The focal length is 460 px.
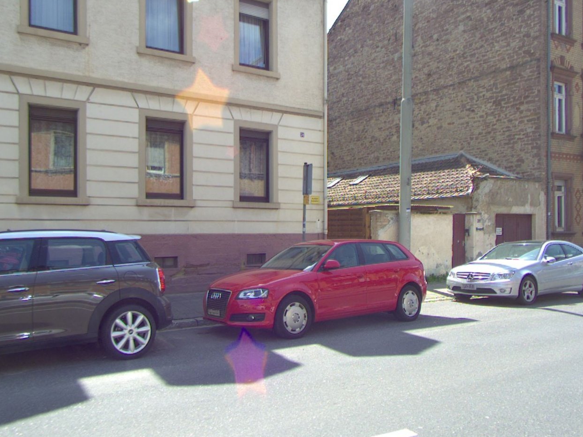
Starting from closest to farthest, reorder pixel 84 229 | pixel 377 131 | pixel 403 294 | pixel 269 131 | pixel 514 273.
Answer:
pixel 403 294 < pixel 84 229 < pixel 514 273 < pixel 269 131 < pixel 377 131

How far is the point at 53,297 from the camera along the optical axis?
5.01 meters

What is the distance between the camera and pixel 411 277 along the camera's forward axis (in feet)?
27.8

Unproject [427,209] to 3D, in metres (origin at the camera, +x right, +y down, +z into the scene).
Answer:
(4.42, -0.30, 15.80)

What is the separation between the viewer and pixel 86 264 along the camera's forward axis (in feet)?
21.5

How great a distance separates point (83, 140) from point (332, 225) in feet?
27.7

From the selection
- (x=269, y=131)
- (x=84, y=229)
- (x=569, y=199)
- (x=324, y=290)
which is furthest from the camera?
(x=569, y=199)

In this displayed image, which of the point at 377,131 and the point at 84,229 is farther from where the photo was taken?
the point at 377,131

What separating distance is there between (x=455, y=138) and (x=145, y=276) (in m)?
18.5

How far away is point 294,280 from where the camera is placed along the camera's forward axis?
22.7 ft

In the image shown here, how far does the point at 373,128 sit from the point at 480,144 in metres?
6.22

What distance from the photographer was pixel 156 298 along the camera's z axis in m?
5.71

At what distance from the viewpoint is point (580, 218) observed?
2100 cm

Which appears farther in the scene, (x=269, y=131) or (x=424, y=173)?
(x=424, y=173)

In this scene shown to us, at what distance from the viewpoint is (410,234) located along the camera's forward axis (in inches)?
579

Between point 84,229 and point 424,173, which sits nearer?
point 84,229

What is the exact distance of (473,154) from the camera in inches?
812

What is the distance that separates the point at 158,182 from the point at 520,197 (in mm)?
13627

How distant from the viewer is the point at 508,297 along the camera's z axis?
10640mm

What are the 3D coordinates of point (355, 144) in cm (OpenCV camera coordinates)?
(350, -396, 2631)

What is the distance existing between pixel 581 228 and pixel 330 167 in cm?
1274

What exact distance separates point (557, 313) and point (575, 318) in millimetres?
499

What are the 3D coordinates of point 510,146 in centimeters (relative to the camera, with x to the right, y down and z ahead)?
(858, -273, 1932)
